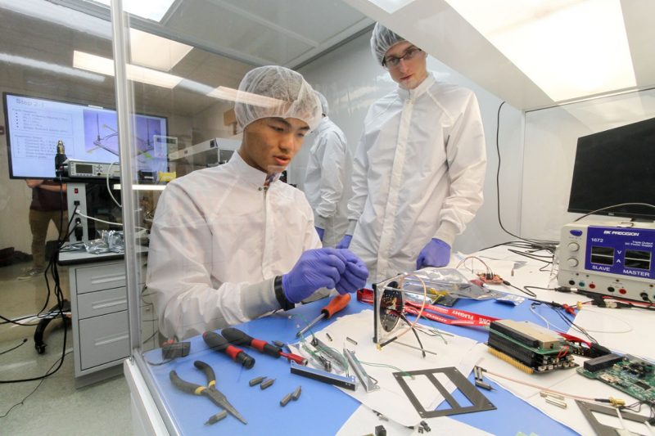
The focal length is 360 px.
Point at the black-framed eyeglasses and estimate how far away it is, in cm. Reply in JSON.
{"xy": [396, 60], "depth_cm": 128.8}
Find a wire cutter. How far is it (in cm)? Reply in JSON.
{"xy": [206, 388], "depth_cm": 54.9}
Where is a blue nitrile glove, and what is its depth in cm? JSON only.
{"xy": [313, 273], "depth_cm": 76.6}
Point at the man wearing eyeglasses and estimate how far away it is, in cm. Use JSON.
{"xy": [415, 165], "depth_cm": 132.0}
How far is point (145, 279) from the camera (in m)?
0.774
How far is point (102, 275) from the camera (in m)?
1.631
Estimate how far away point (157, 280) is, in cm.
78.7
